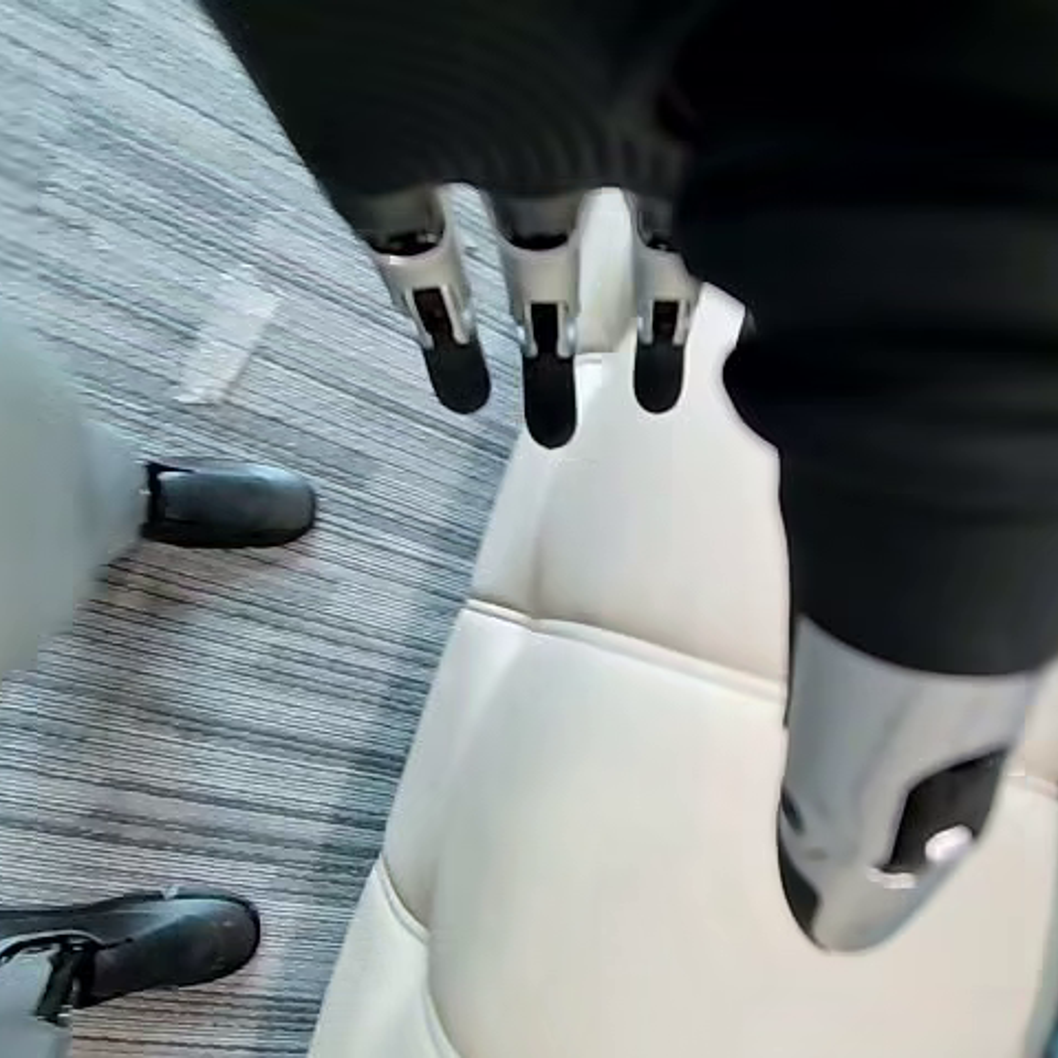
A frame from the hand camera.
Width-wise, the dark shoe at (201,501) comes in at 2.7 in.
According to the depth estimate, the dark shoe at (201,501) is 20.4 in from the camera.
